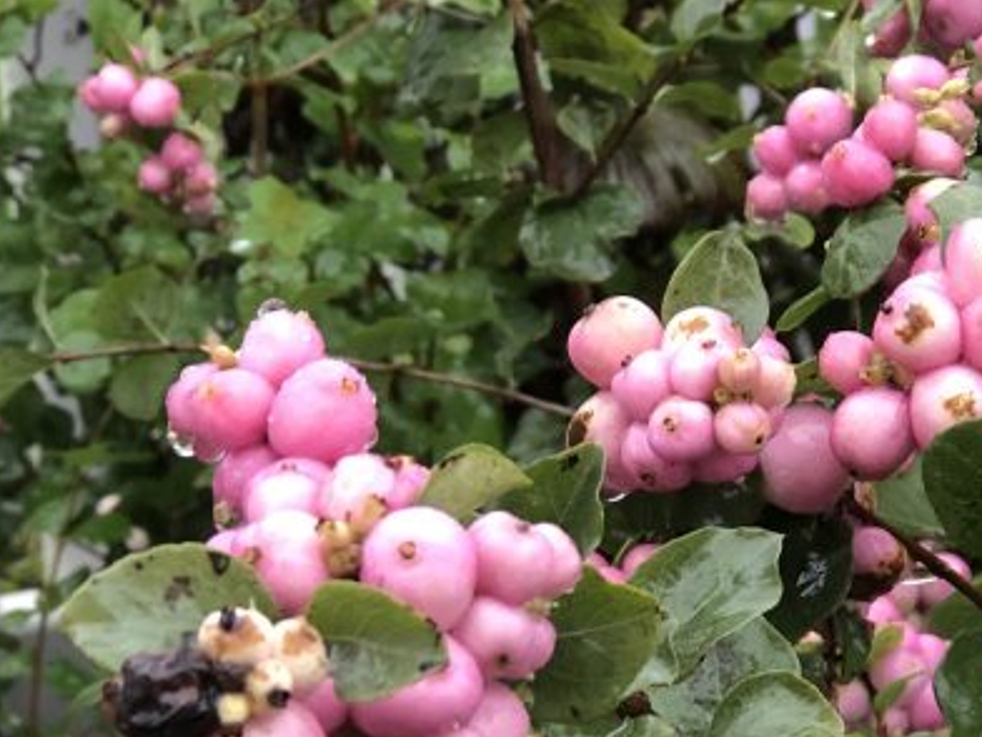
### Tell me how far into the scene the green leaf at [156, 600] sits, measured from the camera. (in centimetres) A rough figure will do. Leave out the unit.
26

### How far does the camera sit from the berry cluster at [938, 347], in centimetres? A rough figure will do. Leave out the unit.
31

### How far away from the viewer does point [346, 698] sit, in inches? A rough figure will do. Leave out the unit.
10

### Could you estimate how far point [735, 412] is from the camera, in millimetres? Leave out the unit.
304

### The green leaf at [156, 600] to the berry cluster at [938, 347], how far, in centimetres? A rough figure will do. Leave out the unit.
10

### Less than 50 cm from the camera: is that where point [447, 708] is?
yes

